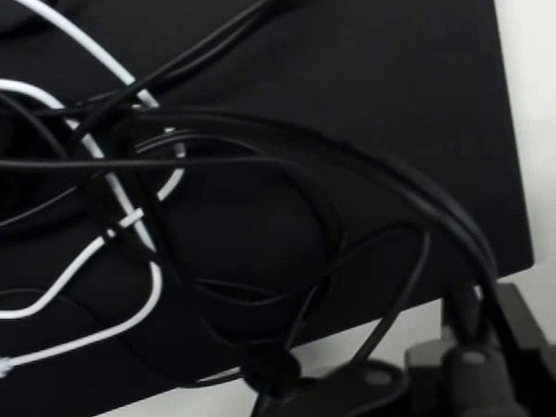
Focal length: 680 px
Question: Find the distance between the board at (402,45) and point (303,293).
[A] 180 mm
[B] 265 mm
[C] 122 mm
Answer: C

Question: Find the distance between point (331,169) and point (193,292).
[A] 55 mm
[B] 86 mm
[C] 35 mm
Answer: B

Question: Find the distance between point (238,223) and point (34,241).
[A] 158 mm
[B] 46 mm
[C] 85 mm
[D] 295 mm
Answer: C

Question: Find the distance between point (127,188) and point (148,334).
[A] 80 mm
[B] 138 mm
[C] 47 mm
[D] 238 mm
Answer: A

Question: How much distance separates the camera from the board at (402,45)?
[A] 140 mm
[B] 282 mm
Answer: B

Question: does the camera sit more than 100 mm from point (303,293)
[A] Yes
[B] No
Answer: A

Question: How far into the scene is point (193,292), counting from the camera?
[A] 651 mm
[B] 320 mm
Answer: B

